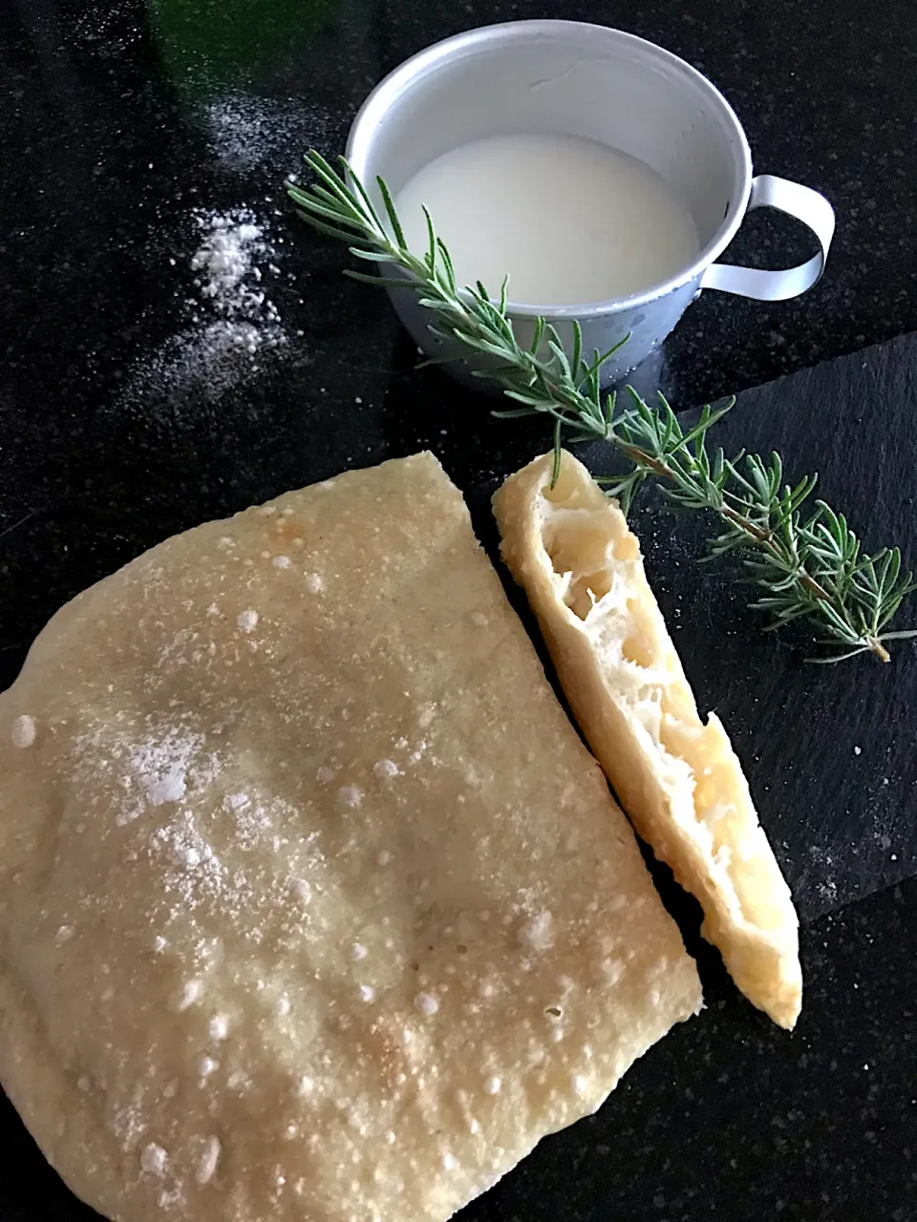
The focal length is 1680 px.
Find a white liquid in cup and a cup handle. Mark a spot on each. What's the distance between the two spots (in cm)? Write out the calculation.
White liquid in cup: pixel (549, 218), depth ≈ 40.5 cm
Cup handle: pixel (787, 276), depth ≈ 40.0 cm
Gap in the image plane ≈ 5.9 cm
Depth gap = 40.5 - 40.0 = 0.5 cm
Straight-line distance = sqrt(gap in the image plane^2 + depth gap^2) = sqrt(5.9^2 + 0.5^2) = 5.9 cm
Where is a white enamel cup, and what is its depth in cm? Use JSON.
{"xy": [611, 116], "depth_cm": 41.4}
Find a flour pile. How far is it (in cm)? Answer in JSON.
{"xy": [218, 313], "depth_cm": 44.9}
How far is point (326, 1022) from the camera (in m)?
0.34
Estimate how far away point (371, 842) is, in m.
0.35
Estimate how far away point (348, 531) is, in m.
0.37
